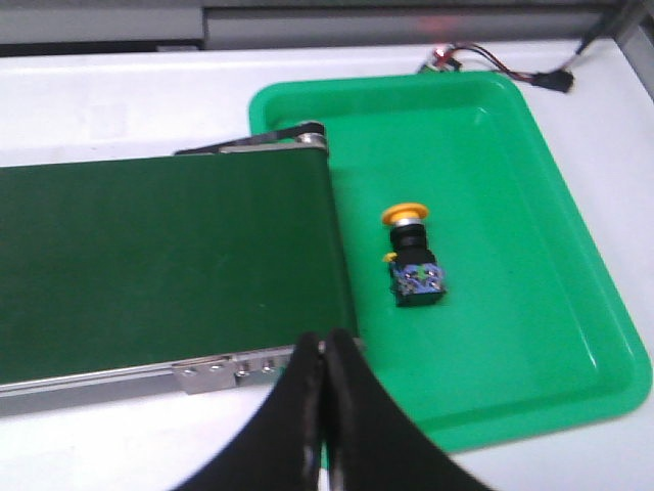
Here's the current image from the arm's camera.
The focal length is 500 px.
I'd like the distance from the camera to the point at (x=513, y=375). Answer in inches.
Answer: It's 14.6 in away.
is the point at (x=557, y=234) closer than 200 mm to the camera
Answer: No
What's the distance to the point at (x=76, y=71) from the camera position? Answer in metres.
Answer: 0.474 m.
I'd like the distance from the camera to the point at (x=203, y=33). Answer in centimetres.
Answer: Estimated at 49.8 cm.
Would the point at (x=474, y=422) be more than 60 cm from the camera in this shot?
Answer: No
